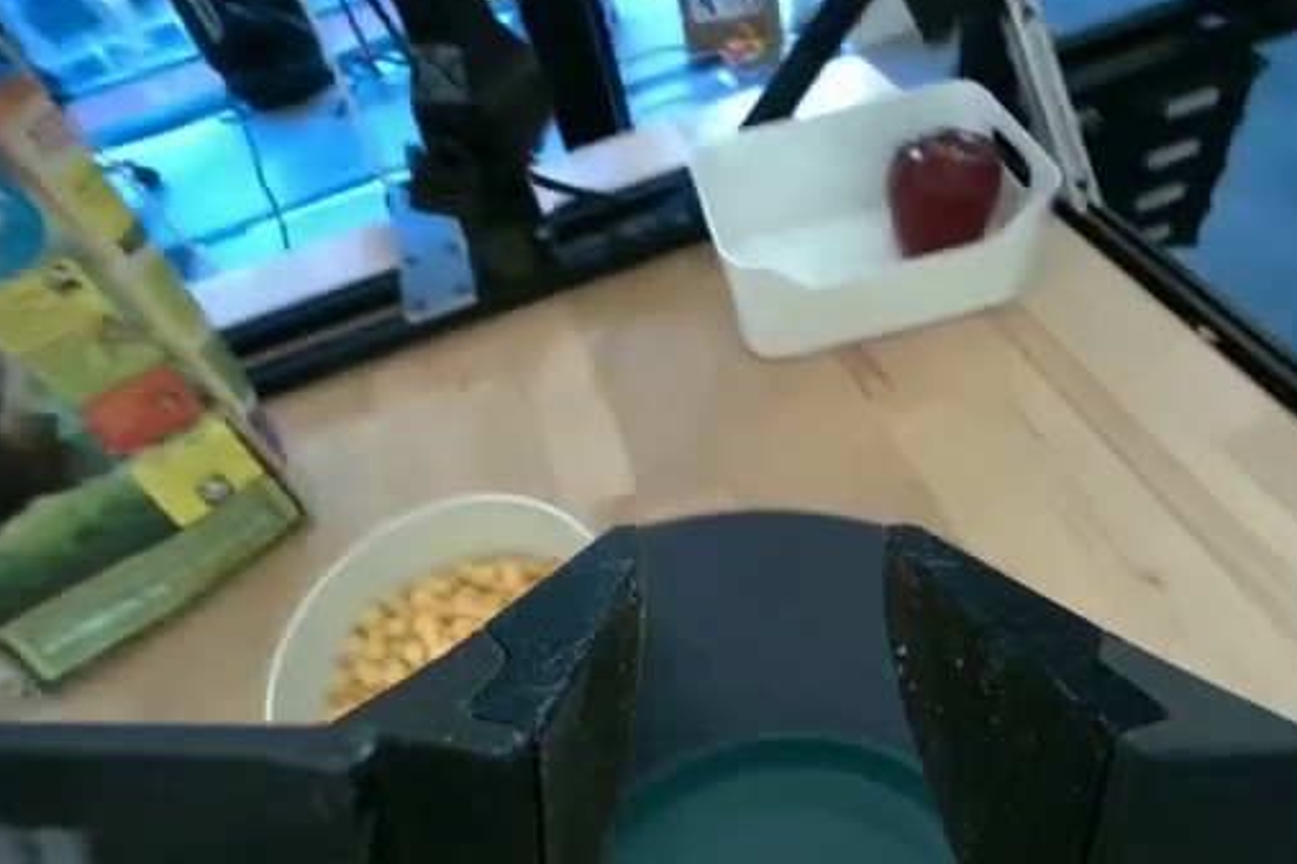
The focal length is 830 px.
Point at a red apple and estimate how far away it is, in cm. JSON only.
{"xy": [947, 162], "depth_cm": 48.4}
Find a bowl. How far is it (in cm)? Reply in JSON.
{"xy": [475, 526], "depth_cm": 39.5}
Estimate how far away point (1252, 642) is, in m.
0.356
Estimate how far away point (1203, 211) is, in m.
0.743
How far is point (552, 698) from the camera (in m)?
0.063
